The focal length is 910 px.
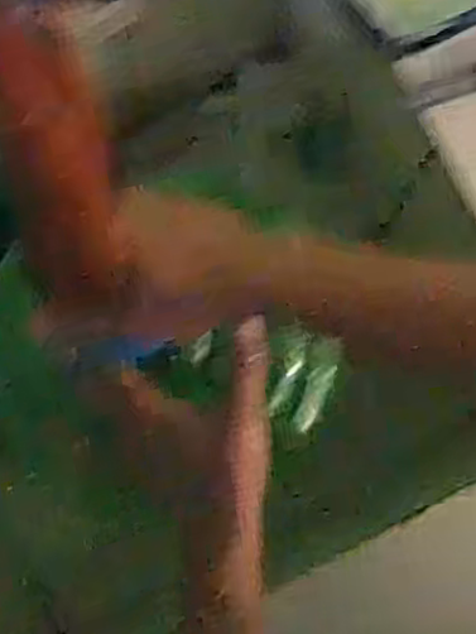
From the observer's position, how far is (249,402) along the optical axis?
53.9cm

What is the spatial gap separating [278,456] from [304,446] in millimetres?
20

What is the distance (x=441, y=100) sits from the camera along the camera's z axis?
2.119 ft

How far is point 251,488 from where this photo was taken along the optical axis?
0.532 metres

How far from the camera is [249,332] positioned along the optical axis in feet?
1.817

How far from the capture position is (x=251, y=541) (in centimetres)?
53.0

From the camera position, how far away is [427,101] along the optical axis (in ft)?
2.117

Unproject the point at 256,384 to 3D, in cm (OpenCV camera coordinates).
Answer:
(1.1, 3.9, 54.2)

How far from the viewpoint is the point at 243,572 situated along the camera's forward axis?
52.4 centimetres

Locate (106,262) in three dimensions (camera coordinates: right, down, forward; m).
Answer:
(-0.095, -0.040, 0.665)

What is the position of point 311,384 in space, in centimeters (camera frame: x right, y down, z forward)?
(5.0, 4.6, 62.6)

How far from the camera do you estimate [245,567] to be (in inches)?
20.67

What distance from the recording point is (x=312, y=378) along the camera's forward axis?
62.5 centimetres
